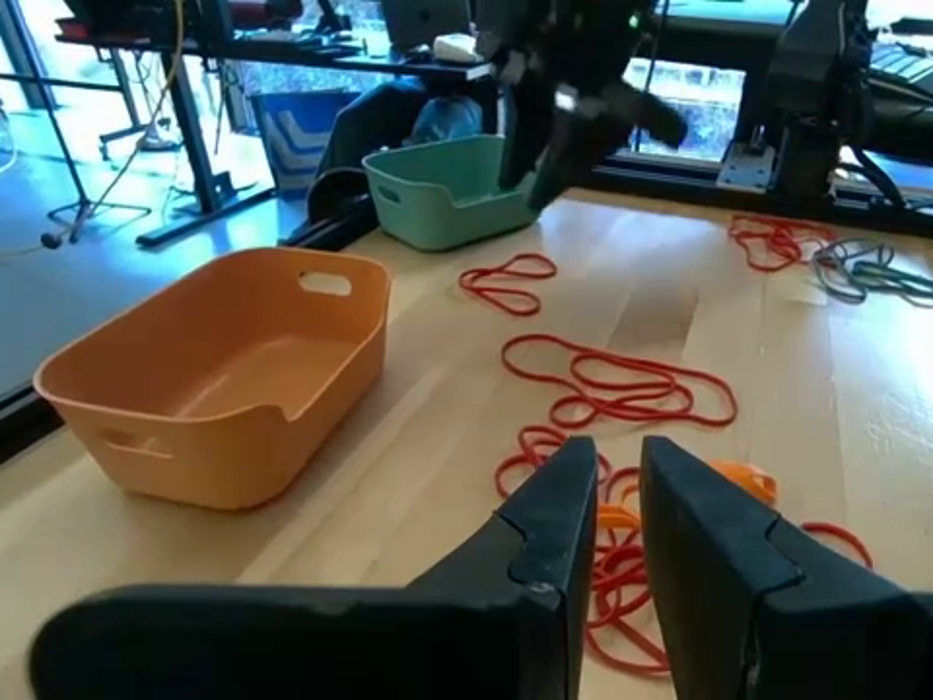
The gripper's remaining advance to be level with the orange plastic tub located at <201, 391> is 8.2 inches.
The fingertips would draw level with the teal basket located at <444, 205> after a forward move of 15.8 inches.
Compared with the fingertips, the teal basket located at <444, 205> sits off to the side by 4.0 inches to the left.
